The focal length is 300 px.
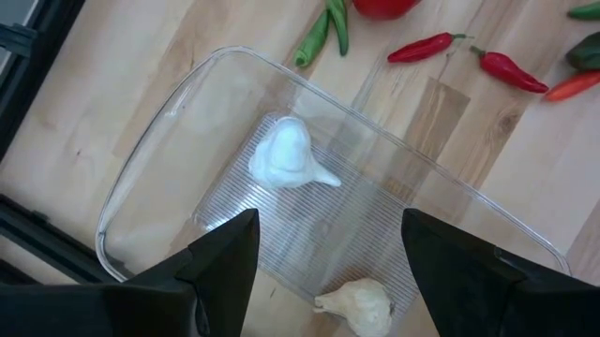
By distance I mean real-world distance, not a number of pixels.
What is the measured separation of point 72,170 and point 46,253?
3.02 inches

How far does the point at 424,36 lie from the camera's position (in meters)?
0.26

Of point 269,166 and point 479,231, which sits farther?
point 479,231

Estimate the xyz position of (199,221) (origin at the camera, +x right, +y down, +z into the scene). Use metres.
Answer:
(-0.095, 0.045, 0.277)

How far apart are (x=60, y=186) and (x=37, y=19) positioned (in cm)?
15.3

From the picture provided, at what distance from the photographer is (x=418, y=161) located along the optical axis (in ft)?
0.86

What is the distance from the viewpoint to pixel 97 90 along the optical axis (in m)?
0.29

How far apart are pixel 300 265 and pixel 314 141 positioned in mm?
110

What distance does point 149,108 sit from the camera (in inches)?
11.12

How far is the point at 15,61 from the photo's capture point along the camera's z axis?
0.27m

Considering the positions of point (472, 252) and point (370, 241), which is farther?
point (370, 241)

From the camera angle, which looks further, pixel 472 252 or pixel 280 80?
pixel 280 80

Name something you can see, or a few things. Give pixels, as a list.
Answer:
- clear basket (178, 122)

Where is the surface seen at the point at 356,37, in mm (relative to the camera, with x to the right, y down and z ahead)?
(47, -119, 268)

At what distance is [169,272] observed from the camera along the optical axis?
0.06 meters

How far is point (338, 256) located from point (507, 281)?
21.5cm

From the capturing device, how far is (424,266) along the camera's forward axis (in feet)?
0.30

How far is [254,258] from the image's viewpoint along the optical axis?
0.328ft
